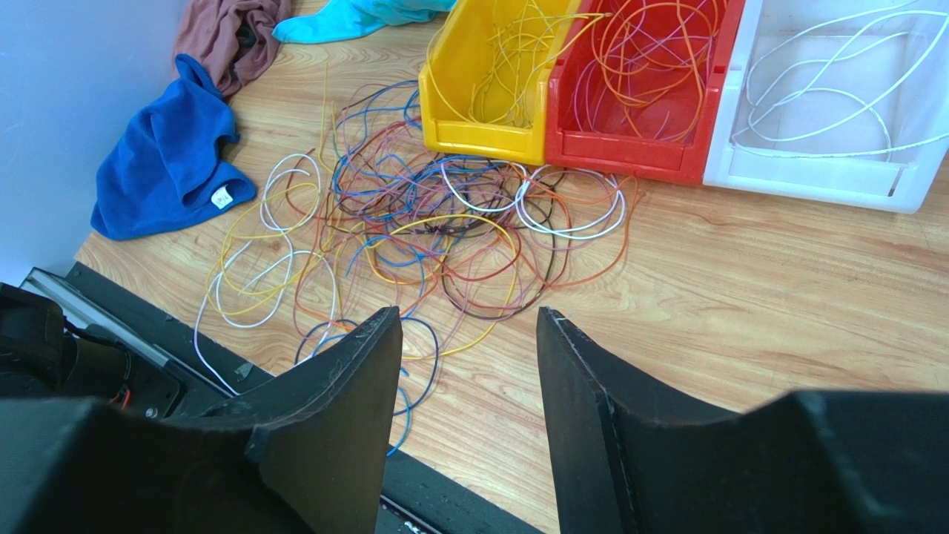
For alignment with the yellow bin @ 499,41, the direction of travel is right.
For alignment with the white bin @ 809,80, the direction of travel is right.
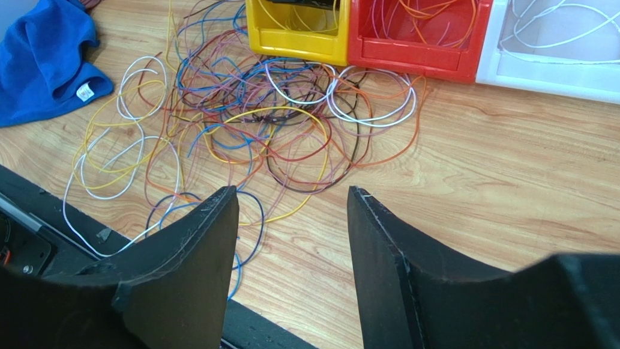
For alignment with the white bin @ 533,61, the direction of travel is right.
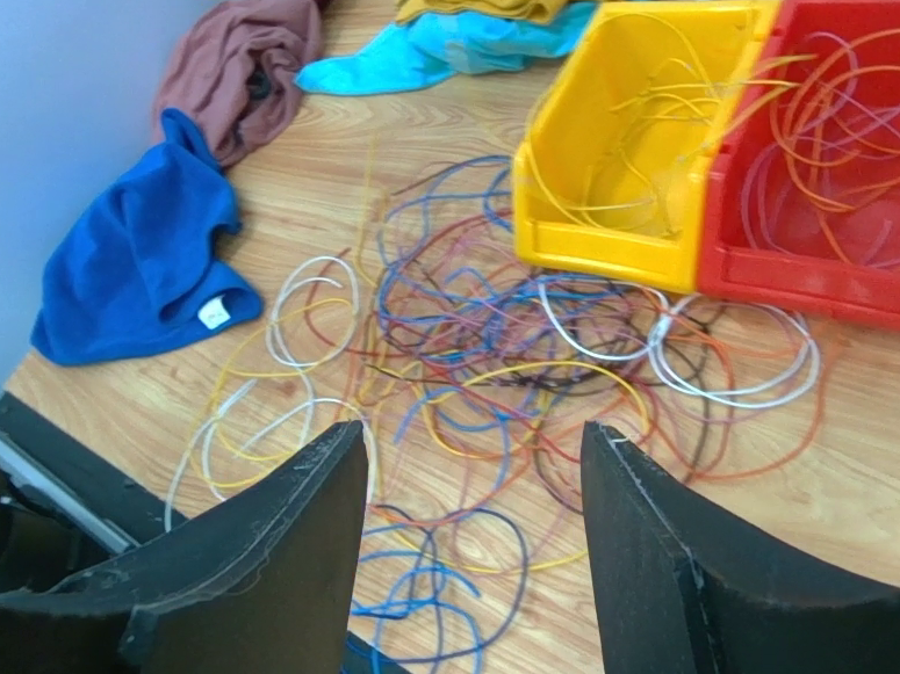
For alignment with the yellow bin @ 618,147, the direction of travel is right.
